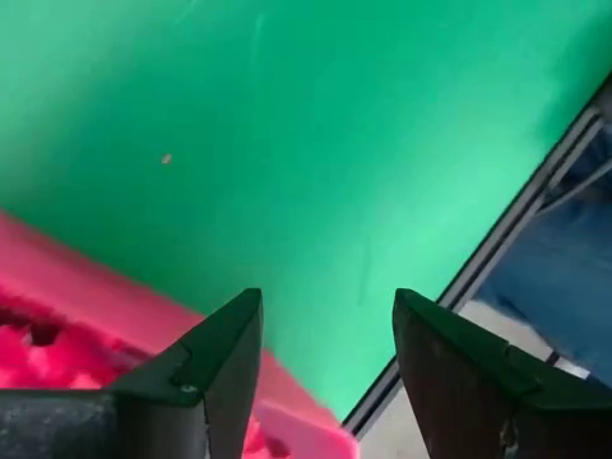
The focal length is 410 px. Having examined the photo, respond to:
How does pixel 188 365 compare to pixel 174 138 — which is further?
pixel 174 138

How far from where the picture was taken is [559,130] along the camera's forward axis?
0.851 feet

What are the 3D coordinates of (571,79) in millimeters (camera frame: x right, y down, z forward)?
(155, -88, 252)

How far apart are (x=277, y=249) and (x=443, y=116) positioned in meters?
0.111

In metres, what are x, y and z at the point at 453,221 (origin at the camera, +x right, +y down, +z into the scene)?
(0.085, -0.005, 0.245)

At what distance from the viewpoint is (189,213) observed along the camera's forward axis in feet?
0.593

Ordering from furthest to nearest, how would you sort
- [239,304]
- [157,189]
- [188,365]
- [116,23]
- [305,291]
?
[305,291] > [157,189] > [116,23] > [239,304] > [188,365]

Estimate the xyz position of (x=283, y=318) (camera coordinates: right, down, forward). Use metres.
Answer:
(-0.012, 0.047, 0.216)

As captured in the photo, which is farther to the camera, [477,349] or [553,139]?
[553,139]

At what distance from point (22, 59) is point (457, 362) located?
6.57 inches

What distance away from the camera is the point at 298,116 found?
189 mm

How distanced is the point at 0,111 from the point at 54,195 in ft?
0.114

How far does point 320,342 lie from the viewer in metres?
0.231

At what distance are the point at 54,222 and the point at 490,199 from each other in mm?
230

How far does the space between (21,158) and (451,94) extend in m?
0.201

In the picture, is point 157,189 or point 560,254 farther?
point 560,254

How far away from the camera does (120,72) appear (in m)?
0.154

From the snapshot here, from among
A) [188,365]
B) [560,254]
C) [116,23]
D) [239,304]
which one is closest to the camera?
[188,365]

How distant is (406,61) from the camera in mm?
203

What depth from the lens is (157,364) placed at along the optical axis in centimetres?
6.3

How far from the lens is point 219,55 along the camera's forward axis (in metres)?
0.167

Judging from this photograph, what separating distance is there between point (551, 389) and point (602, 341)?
0.547 metres

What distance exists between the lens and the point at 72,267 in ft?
0.499
